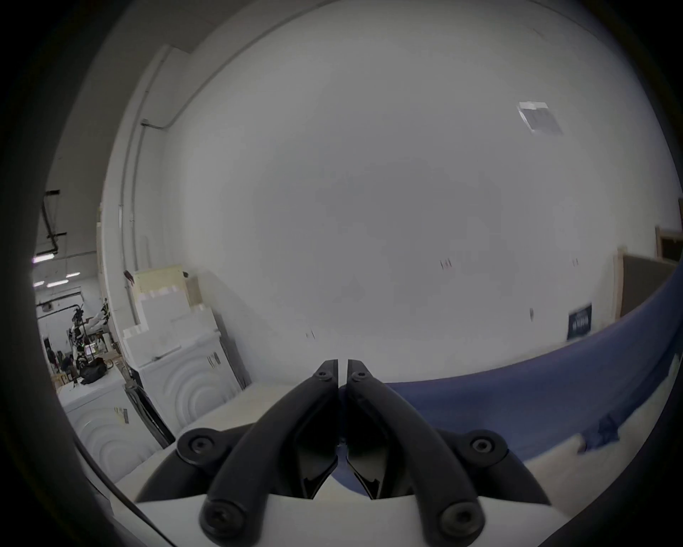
> What's the distance to pixel [330, 129] from the camera position? Round it. Say it as you would aloud.
twenty-nine inches
> What's the distance to pixel [457, 210] from the camera position? Round it. Say it as you would aloud.
twenty-four inches
> What's the distance to pixel [368, 115] from the camera position? Round it. Say it as you would aloud.
twenty-six inches
> What's the distance to pixel [385, 293] from the camera position? Round it. Say it as you would aloud.
thirty inches
> What's the distance to pixel [252, 400] from the camera position? Round it. Say it as you would aloud.
thirty-two inches
